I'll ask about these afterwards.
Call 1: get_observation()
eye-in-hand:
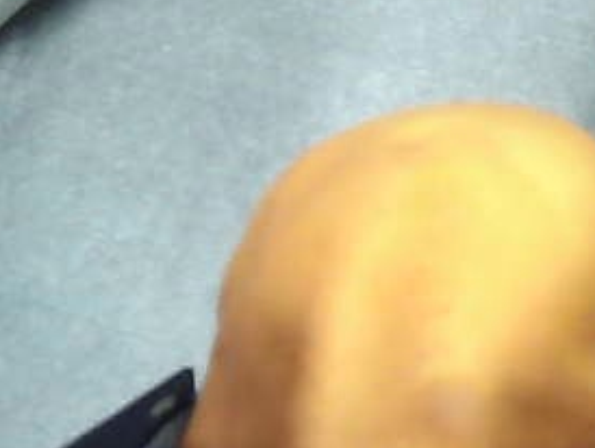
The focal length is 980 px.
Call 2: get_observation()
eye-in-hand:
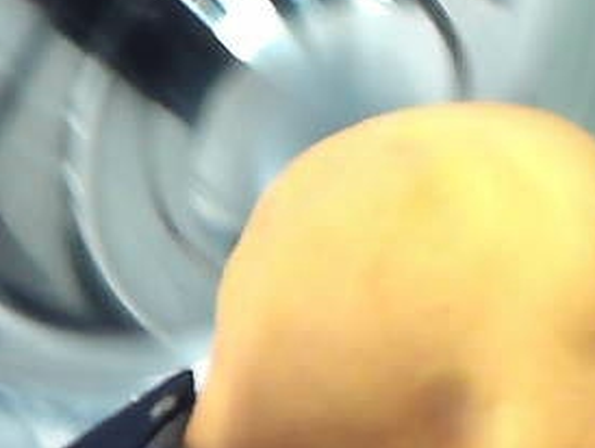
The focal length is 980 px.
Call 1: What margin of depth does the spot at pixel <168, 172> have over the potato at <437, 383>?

~20.6 centimetres

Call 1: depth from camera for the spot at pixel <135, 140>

~29.8 centimetres

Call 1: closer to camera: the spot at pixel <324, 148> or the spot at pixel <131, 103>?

the spot at pixel <324, 148>

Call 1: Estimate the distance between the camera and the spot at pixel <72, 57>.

~30.4 centimetres

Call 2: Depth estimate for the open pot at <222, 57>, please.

~39.3 centimetres

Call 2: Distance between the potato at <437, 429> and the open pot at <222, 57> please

~31.6 centimetres

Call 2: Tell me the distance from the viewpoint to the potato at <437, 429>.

~9.1 centimetres

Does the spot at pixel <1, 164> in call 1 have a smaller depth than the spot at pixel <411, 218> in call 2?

no

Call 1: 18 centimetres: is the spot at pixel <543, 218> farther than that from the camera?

no

